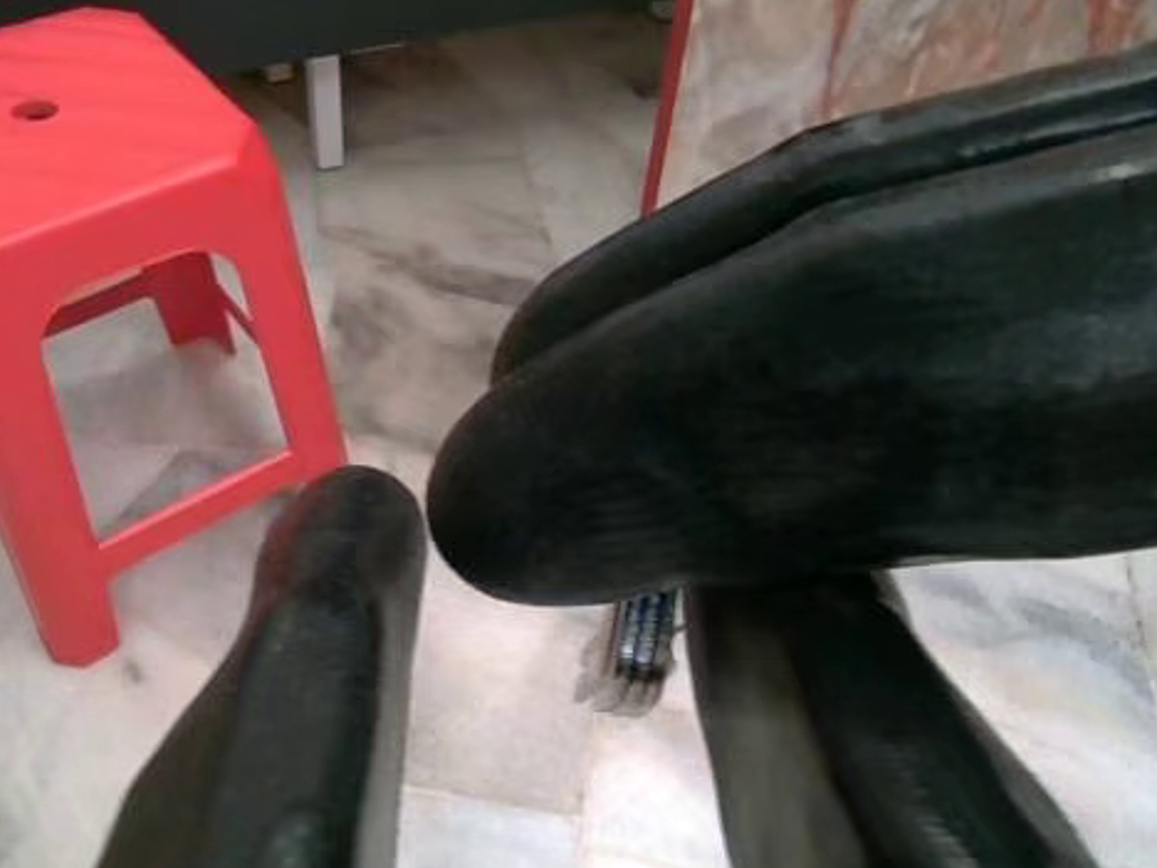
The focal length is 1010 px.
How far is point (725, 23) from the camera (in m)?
0.687
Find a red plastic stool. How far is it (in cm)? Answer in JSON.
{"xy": [38, 161], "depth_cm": 72.4}
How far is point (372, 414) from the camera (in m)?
1.206
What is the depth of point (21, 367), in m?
0.736
